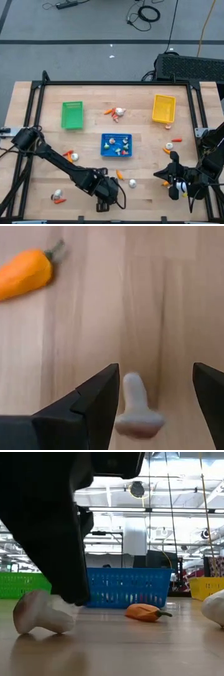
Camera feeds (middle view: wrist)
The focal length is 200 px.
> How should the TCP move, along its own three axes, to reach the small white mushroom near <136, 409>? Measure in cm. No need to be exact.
left 1cm; down 2cm; back 0cm
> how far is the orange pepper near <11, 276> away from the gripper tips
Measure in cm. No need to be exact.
9cm
